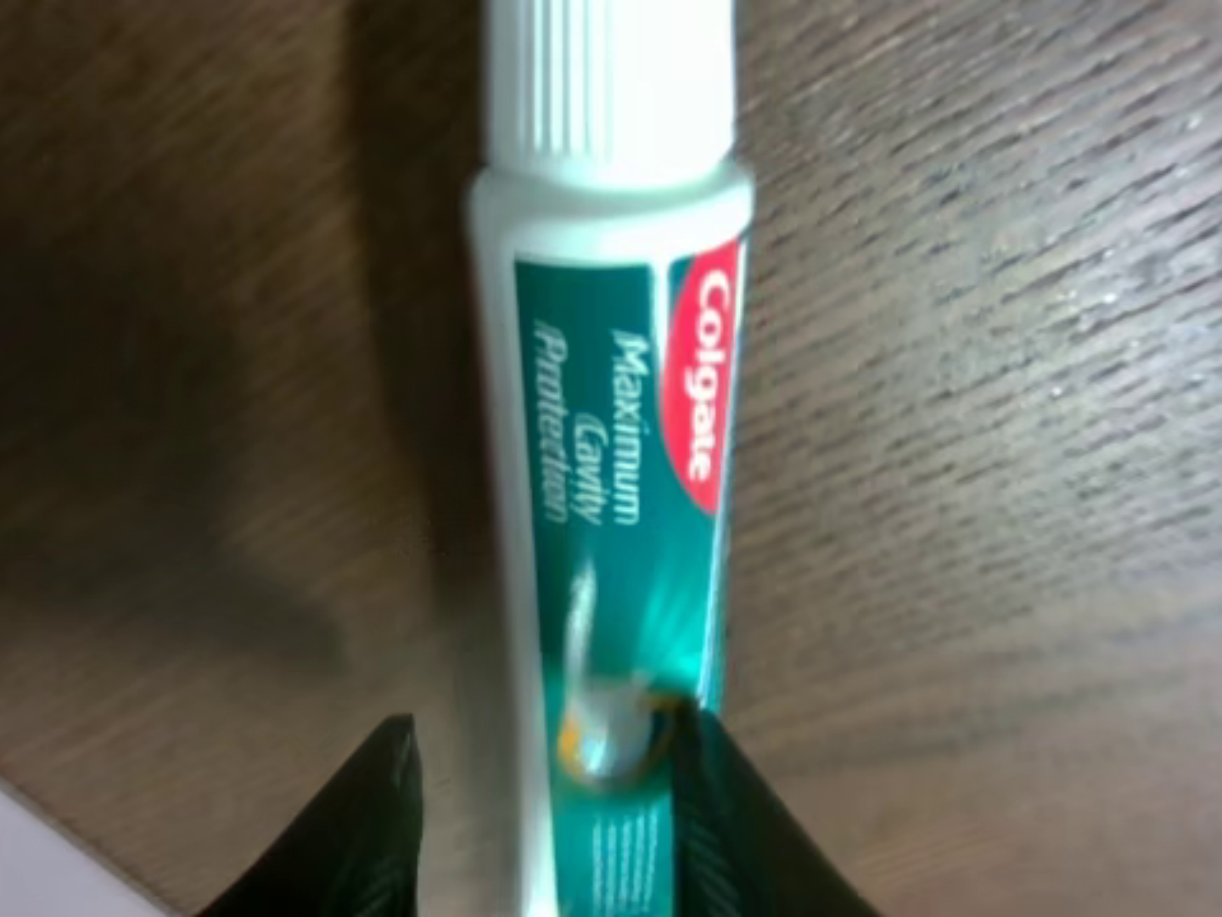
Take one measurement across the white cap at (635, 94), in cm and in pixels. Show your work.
Physical span: about 2.1 cm
Opposite edges: (490, 94), (734, 94)
Span in the image = 734 - 490 = 244 px
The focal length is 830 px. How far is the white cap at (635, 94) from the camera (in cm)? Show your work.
Depth = focal length * physical span / span in the image = 830 * 2.1 / 244 = 7.1 cm
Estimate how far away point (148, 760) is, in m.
0.118
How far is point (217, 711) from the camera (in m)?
0.113
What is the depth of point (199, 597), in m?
0.102
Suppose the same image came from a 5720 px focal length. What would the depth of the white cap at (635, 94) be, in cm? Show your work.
Depth = focal length * physical span / span in the image = 5720 * 2.1 / 244 = 49.2 cm
